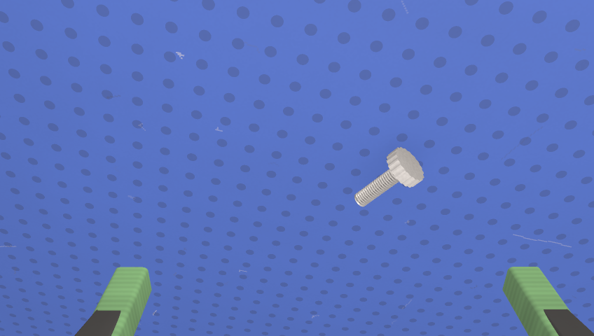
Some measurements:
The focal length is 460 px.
How far is the bolt at (x=397, y=171) to pixel (x=155, y=237)? -> 0.098 m
For this image, determine the depth of the bolt at (x=397, y=171). -> 0.133 m
Compute the depth of pixel (x=155, y=237) in camera coordinates. -> 0.178 m
distance camera pixel (x=177, y=267) -> 0.190 m
Of the two, pixel (x=244, y=199) and pixel (x=420, y=111), which is closest to the camera? -> Pixel (x=420, y=111)
What's the depth to pixel (x=532, y=175)? -> 0.144 m
depth of pixel (x=352, y=239) -> 0.171 m
